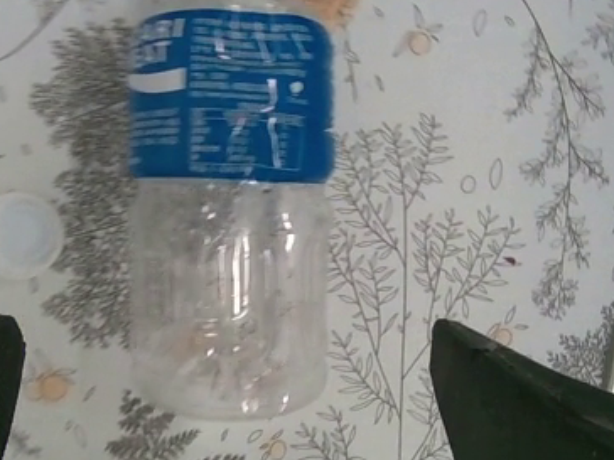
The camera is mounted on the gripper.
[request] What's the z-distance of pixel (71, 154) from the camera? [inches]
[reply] 9 inches
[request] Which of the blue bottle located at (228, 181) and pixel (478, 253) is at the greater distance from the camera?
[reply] pixel (478, 253)
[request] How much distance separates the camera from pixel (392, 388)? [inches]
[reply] 10 inches
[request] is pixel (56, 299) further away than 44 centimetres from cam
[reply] no
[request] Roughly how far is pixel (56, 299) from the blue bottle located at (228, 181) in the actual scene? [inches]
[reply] 4 inches
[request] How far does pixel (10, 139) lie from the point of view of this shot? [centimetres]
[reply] 23 centimetres
